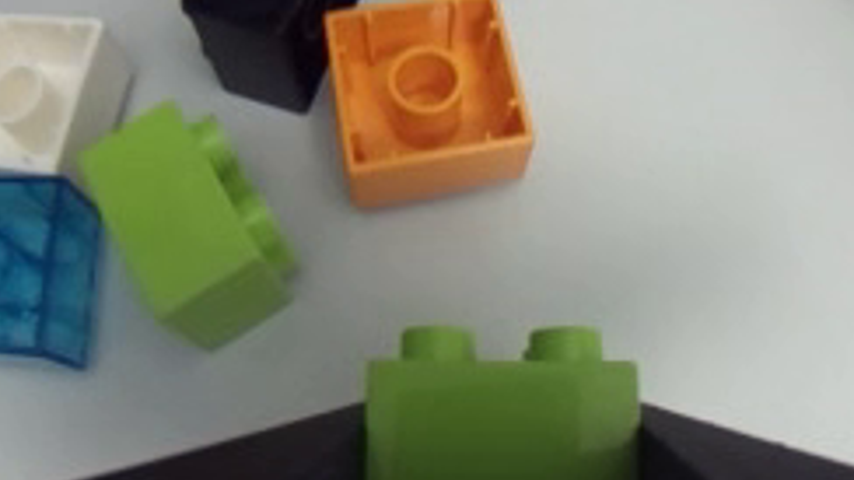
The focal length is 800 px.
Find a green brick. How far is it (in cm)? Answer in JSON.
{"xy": [502, 422], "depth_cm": 8.4}
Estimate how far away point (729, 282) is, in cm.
15.1
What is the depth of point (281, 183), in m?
0.148
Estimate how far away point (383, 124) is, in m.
0.142
